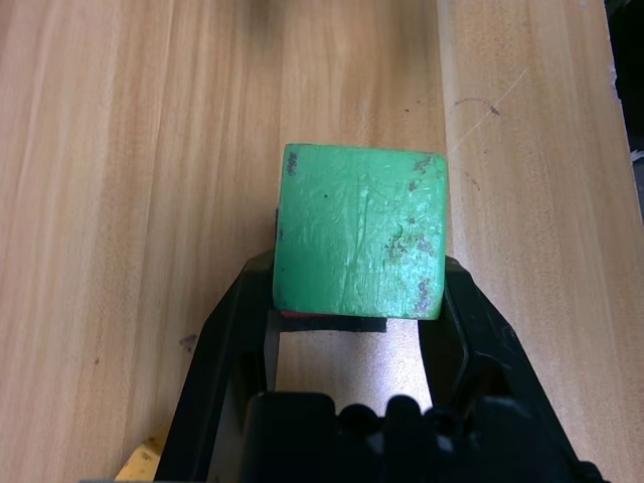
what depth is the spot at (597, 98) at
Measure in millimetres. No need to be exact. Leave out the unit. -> 196
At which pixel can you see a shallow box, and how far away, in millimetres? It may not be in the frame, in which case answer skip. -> skip
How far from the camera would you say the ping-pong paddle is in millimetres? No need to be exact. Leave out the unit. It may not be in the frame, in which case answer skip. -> skip
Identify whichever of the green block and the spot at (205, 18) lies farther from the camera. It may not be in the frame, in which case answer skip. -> spot at (205, 18)
